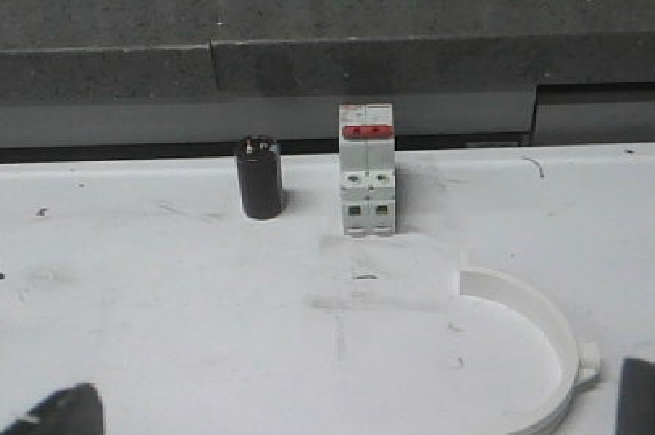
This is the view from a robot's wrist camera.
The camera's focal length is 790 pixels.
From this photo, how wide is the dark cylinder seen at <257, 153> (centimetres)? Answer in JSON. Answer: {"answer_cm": 2.6}
